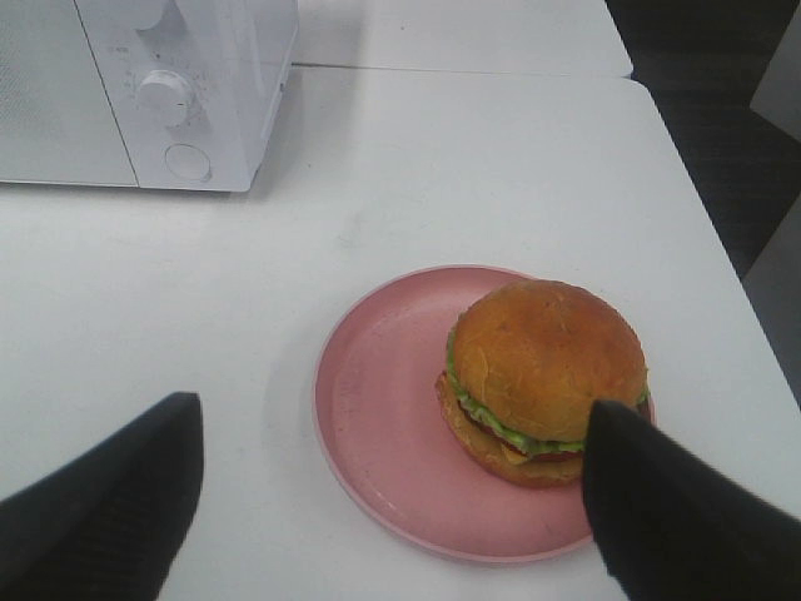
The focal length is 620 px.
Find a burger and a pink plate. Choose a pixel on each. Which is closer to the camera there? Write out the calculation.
Burger: at (547, 377), depth ≈ 30.9 cm
Pink plate: at (377, 415), depth ≈ 39.2 cm
Compare the depths: 30.9 < 39.2
Closer: burger
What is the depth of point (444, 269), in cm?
45.3
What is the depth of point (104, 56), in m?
0.443
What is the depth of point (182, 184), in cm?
52.3
